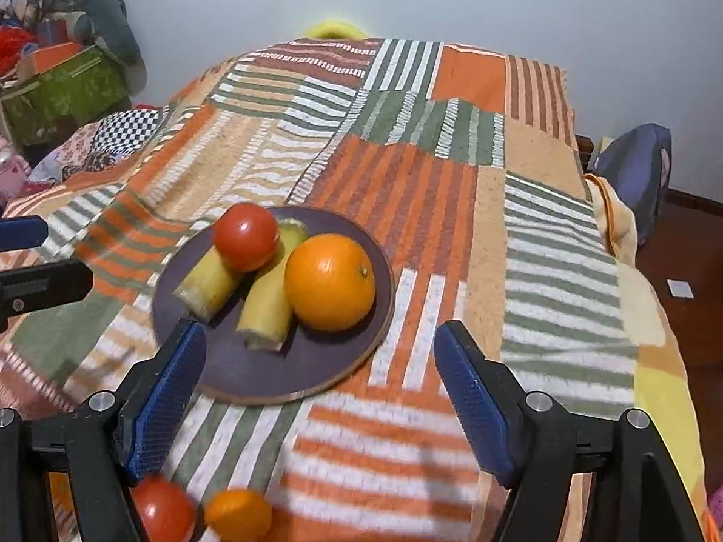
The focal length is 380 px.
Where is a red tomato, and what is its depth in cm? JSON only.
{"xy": [245, 236], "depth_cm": 26.1}
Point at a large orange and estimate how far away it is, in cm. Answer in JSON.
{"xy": [330, 283], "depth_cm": 24.1}
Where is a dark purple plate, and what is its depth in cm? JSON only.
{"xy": [269, 377], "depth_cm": 24.3}
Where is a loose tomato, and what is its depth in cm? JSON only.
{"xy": [164, 513], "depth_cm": 14.6}
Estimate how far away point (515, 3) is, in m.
0.95
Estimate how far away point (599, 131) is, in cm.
113.6
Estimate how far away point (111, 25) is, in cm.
121.1
